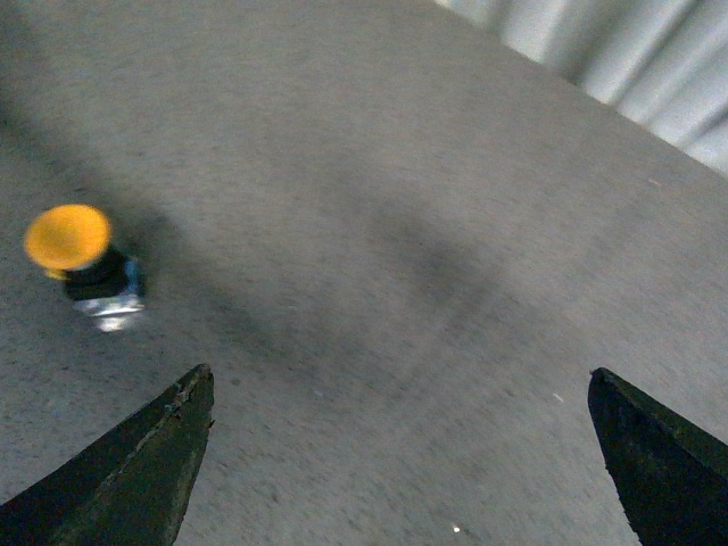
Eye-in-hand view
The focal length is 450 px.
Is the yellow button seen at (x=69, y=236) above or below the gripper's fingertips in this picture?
In the picture, the yellow button seen at (x=69, y=236) is above the gripper's fingertips.
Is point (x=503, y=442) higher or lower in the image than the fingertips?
In the image, point (x=503, y=442) appears lower than the fingertips.
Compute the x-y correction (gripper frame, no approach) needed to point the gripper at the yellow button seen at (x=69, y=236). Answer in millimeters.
Go 154 millimeters left and 23 millimeters down.
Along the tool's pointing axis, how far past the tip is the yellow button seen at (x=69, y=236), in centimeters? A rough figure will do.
13 centimeters forward.
